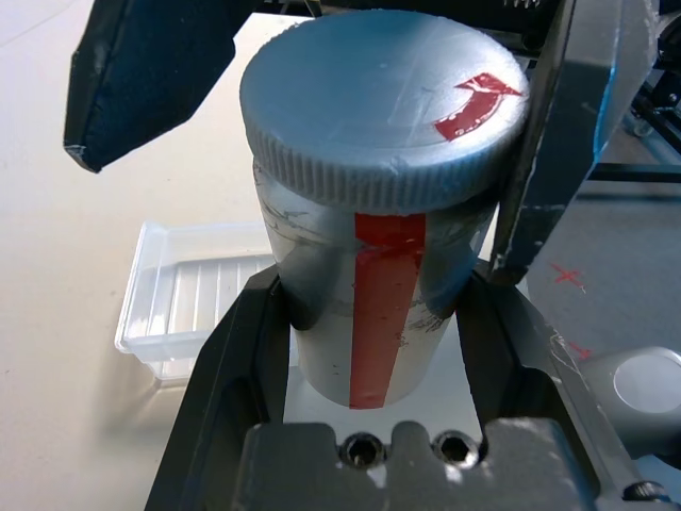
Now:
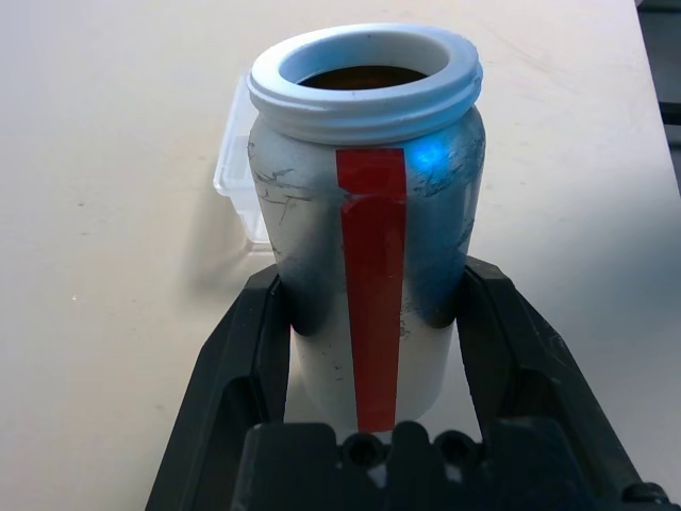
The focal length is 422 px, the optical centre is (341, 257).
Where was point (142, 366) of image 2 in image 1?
out of view
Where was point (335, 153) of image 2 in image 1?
moved
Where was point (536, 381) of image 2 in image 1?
on the gripper
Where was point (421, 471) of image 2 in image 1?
on the gripper
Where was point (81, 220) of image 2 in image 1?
out of view
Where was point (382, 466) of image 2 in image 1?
on the gripper
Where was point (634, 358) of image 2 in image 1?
hidden
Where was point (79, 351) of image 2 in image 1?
out of view
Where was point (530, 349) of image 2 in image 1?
on the gripper
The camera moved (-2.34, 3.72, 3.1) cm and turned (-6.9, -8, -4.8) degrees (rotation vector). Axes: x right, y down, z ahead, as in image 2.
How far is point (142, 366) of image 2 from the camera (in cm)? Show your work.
Match in image 1: out of view, so can't triangulate
Estimated depth ≈ 17.9 cm
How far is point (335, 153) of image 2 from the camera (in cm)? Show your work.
Match in image 1: it moved, so can't triangulate
Estimated depth ≈ 7.5 cm
